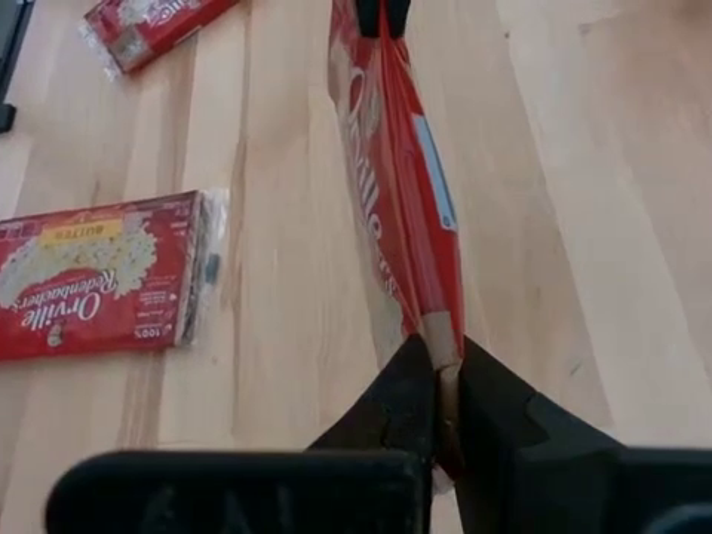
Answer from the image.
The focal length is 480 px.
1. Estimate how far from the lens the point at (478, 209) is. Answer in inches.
10.8
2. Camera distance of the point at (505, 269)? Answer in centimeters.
25.5
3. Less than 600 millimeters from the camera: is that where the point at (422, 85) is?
yes
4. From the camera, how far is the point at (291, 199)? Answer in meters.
0.309
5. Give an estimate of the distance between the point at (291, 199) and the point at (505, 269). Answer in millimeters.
140
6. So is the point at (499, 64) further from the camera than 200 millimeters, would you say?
yes
